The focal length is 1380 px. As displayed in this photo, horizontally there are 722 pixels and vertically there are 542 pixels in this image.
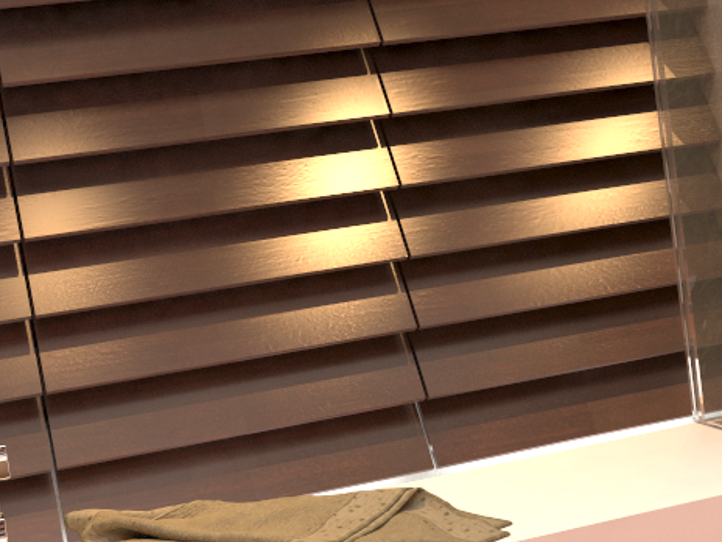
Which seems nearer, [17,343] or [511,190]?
[17,343]

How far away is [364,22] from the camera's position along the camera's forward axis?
11.8 feet

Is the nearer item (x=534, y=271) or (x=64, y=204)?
(x=64, y=204)

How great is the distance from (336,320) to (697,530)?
78.3 inches

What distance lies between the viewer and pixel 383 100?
3.62 metres

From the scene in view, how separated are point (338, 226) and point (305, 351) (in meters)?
0.34

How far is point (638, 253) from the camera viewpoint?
12.8 ft

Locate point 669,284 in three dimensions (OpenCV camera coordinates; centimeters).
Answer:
(87, 4, 390)

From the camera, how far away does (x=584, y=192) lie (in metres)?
3.86

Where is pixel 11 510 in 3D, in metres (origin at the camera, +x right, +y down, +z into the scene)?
(-0.86, 0.59, 3.42)

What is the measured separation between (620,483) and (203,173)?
1.93m

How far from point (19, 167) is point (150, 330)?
1.72 ft

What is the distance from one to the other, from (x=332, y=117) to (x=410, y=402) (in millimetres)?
783

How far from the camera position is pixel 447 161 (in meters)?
3.69

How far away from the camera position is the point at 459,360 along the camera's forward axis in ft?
12.3

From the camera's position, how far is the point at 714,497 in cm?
171

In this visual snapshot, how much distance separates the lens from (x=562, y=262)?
3850mm

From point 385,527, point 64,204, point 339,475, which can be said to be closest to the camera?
point 385,527

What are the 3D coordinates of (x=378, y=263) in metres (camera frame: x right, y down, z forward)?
(0.05, -0.02, 3.64)

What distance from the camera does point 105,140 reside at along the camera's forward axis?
11.2ft

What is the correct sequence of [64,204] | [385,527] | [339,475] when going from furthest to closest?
1. [339,475]
2. [64,204]
3. [385,527]

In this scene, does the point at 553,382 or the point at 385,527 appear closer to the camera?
the point at 385,527

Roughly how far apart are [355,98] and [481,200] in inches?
18.1
